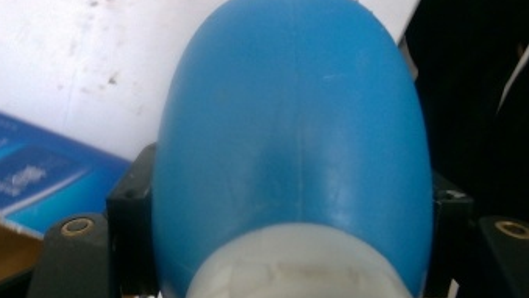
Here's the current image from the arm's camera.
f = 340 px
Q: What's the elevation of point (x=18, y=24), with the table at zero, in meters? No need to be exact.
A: It's 0.00 meters up.
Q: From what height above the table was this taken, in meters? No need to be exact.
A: It's 0.35 meters up.
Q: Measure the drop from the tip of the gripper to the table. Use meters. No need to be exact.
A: The drop is 0.25 meters.
